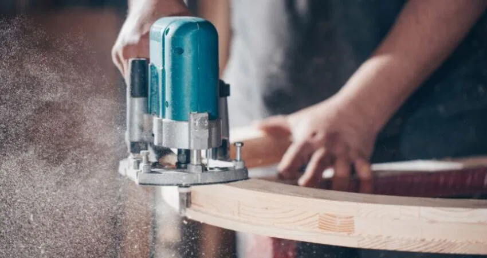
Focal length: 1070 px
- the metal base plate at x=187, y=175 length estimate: 0.16 meters
